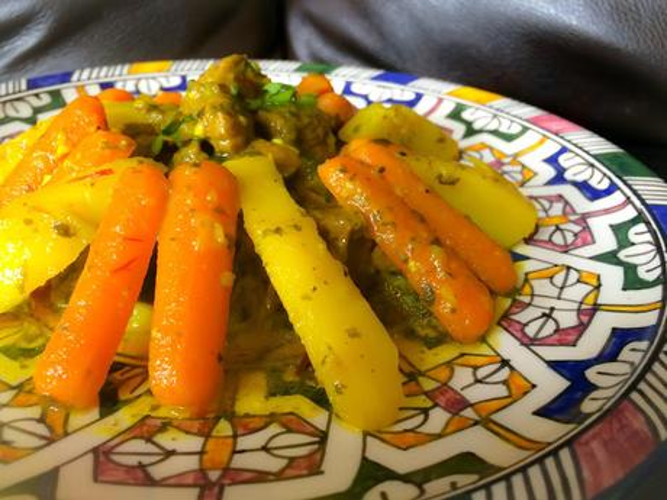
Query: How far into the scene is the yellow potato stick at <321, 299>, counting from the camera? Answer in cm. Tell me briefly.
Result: 35.2 cm.
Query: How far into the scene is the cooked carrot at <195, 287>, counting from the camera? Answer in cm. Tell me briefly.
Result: 35.1 cm.
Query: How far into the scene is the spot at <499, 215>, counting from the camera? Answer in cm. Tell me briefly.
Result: 42.8 cm.
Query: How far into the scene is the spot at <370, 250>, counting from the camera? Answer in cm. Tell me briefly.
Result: 39.6 cm.
